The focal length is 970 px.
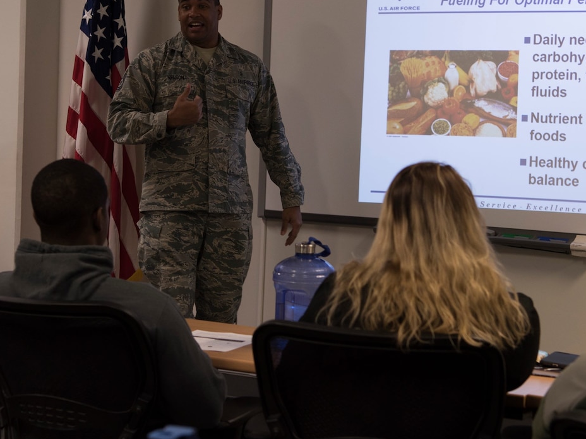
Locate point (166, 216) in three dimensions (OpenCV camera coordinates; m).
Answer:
(-0.50, -0.01, 3.84)

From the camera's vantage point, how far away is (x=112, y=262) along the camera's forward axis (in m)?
1.88

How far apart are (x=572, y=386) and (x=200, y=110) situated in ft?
8.06

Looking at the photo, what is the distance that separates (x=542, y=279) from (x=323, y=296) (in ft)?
8.63

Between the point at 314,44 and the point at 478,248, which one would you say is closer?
the point at 478,248

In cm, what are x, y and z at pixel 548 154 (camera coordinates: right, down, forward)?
(110, -28, 417)

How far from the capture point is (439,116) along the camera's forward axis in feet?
14.3

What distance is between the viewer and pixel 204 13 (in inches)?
153

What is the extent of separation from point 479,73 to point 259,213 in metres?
1.24

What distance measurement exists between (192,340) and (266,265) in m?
2.80

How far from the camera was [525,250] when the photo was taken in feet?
14.1

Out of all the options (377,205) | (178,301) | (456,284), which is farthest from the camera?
(377,205)

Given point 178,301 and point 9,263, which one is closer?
point 178,301

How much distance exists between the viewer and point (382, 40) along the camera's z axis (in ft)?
14.4

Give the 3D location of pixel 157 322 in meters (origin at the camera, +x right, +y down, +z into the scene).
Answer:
(-0.26, 0.19, 1.85)

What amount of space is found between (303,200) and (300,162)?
322 mm

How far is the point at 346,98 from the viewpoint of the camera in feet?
14.7

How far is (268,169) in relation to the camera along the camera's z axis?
4.16 metres

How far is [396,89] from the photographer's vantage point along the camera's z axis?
14.4 feet

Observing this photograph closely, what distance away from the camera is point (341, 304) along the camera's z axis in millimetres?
1807

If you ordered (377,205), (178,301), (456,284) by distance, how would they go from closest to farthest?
1. (456,284)
2. (178,301)
3. (377,205)

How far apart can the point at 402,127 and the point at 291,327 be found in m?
2.85

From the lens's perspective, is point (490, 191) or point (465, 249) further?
point (490, 191)
